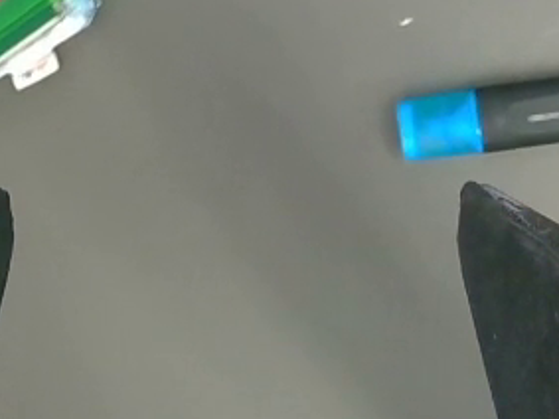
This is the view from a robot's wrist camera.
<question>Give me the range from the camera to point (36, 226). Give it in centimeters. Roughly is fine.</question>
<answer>~40 cm</answer>
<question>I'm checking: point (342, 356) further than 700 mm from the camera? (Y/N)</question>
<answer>N</answer>
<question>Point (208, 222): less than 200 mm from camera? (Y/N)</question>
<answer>N</answer>
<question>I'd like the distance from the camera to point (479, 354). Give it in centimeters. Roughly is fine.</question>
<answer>~36 cm</answer>
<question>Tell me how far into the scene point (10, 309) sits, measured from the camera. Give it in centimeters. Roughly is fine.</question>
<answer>~42 cm</answer>
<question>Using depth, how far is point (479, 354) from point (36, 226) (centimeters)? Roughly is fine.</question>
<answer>~23 cm</answer>
